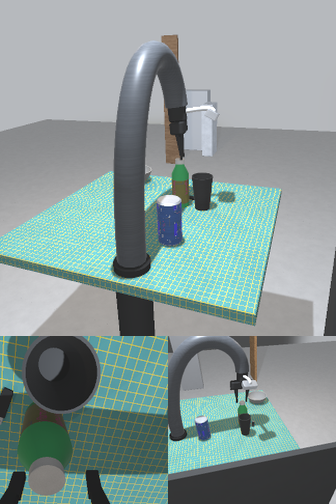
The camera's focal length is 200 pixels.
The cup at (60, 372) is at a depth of 28.1 centimeters.
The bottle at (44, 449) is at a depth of 16.8 centimeters.
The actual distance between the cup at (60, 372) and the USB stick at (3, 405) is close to 9.2 centimeters.
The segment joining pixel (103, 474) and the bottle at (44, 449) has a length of 21.5 centimeters.
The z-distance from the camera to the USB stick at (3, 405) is 27.3 centimeters.
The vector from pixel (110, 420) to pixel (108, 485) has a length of 13.0 centimeters.
